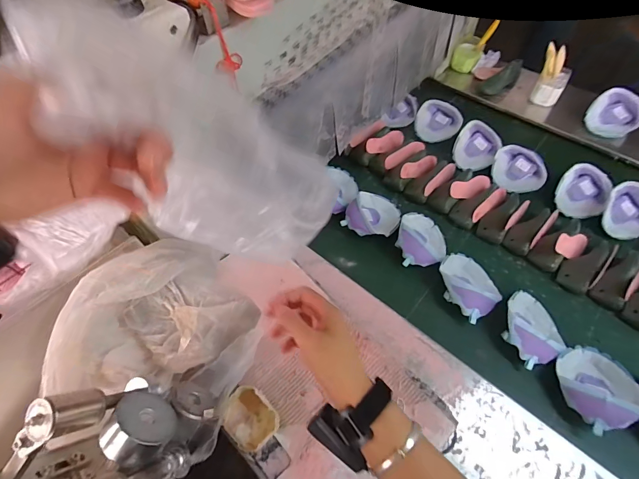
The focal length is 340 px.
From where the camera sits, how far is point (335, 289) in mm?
785

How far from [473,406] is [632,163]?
0.848m

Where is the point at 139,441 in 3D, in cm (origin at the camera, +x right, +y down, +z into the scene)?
(-14.5, 16.3, 27.9)

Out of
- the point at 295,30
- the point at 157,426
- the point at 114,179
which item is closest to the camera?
the point at 114,179

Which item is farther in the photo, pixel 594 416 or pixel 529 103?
pixel 529 103

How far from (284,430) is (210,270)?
31.9 cm

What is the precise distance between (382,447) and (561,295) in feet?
2.251

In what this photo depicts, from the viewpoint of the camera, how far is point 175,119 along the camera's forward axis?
0.511m

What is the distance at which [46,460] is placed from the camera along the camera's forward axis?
1.116 ft

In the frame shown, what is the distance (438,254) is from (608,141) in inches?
26.18

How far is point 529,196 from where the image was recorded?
93.9cm

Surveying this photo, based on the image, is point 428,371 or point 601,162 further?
point 601,162

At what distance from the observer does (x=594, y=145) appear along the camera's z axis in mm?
1031

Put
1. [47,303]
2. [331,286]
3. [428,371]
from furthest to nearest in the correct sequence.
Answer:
[331,286], [428,371], [47,303]

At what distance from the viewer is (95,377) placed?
0.470m

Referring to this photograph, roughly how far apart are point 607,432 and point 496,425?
184mm

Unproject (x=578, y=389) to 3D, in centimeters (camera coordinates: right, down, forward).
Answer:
(47.8, 27.7, 63.7)

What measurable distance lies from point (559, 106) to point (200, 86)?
3.701ft

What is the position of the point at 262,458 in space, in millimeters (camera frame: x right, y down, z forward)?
(-99, 378, 595)

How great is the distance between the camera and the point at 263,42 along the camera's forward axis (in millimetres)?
552

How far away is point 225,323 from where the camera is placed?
0.452m

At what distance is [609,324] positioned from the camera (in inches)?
29.66

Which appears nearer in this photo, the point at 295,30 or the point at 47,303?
the point at 47,303
